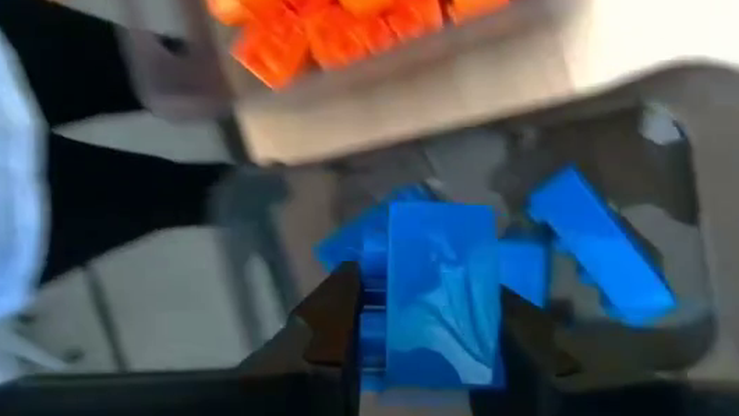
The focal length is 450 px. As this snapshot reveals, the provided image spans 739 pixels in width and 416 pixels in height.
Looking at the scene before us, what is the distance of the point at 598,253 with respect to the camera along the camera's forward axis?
0.175 metres

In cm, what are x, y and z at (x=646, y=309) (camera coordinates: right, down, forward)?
(10.6, 3.9, 17.1)

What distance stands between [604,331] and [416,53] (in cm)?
15.8

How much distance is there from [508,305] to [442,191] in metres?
0.153

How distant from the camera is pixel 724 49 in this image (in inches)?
6.78

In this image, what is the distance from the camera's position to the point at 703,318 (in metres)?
0.191

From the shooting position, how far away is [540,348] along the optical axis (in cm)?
6.6

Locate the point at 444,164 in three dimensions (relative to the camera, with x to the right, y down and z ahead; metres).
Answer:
(0.038, -0.022, 0.230)

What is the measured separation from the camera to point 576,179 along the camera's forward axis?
17.2cm

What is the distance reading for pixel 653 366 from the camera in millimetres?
203

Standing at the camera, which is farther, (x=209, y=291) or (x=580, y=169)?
(x=209, y=291)

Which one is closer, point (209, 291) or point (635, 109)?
point (635, 109)

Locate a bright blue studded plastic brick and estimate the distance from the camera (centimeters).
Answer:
(434,291), 7.6 centimeters

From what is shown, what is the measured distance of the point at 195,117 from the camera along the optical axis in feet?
0.705

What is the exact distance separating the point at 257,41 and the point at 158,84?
0.182ft

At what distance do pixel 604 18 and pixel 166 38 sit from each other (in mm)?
200

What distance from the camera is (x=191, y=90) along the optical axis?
224 millimetres

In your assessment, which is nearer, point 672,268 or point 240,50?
point 672,268
